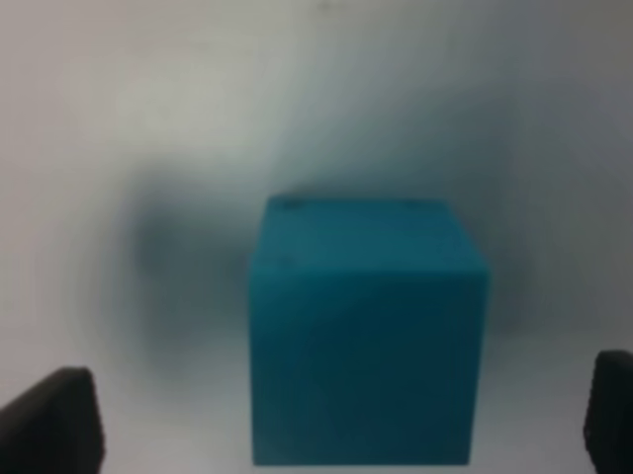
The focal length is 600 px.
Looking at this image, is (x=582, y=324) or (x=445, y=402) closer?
(x=445, y=402)

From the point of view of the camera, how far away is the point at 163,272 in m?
0.13

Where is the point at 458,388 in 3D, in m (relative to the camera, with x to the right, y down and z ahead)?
(0.024, 0.026, 0.105)

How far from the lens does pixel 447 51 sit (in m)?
0.12

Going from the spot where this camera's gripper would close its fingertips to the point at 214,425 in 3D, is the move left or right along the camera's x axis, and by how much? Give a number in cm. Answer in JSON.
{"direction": "left", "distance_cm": 2.7}

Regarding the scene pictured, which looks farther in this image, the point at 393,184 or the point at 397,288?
the point at 393,184

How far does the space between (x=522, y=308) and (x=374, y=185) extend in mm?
44

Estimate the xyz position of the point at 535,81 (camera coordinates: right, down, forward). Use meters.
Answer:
(0.042, -0.030, 0.118)

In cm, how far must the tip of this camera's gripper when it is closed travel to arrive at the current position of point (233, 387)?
2.8

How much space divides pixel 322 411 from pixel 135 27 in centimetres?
7.8

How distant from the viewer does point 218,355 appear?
0.14 meters

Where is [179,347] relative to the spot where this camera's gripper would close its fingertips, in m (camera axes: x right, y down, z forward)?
(-0.033, -0.006, 0.014)

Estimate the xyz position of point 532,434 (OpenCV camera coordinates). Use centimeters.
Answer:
(5.0, 4.6, 14.2)

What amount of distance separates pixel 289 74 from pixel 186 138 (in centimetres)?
2.4

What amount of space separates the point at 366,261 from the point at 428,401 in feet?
0.09

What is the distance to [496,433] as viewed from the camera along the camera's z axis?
14.2 cm

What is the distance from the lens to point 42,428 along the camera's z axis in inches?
3.83

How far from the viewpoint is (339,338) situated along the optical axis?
0.10m

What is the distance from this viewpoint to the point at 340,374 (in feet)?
0.34

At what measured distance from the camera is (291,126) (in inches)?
4.71

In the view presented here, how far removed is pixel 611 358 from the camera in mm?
113

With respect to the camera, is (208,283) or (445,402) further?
(208,283)

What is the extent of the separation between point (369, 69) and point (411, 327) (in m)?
0.05
